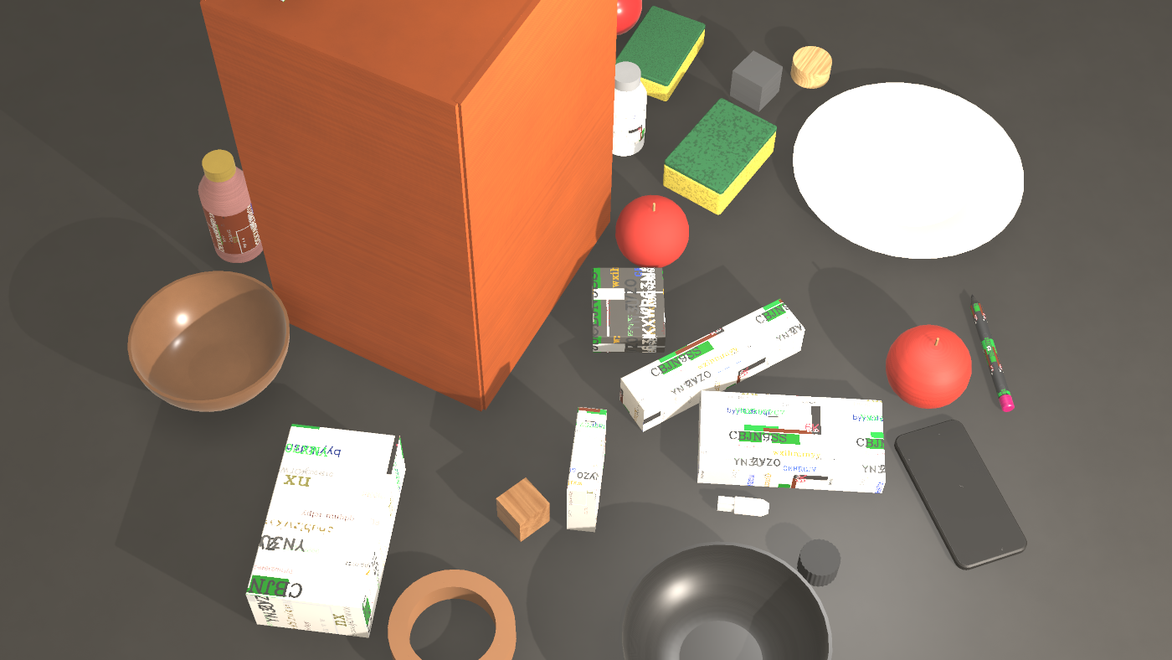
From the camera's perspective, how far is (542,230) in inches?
57.94

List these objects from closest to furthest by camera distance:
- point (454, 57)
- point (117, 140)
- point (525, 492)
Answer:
point (454, 57) < point (525, 492) < point (117, 140)

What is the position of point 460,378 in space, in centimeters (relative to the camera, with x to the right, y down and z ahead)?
(-11.7, 4.6, 149.9)

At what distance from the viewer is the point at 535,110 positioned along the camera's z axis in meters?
1.328

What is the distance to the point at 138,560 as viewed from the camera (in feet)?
4.714

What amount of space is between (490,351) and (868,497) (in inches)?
14.65

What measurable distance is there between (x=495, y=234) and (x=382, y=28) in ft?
0.706

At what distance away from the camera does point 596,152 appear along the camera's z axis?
5.005 feet

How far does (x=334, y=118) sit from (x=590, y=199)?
1.193ft

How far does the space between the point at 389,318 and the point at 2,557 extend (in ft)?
1.328

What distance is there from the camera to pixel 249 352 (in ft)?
5.116

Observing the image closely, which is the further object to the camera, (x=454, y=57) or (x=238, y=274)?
(x=238, y=274)

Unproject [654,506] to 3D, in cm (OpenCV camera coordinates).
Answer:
(6.2, 16.1, 147.3)

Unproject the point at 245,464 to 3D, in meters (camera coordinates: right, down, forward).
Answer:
(-0.316, 0.125, 1.494)

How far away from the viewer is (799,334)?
1.542m

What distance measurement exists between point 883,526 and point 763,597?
141 mm

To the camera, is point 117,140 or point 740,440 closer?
point 740,440

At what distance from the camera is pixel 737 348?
1.526 metres

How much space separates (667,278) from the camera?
5.315ft

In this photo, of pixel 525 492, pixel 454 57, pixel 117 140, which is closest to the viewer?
pixel 454 57

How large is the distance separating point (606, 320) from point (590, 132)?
187mm

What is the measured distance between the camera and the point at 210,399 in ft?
5.012
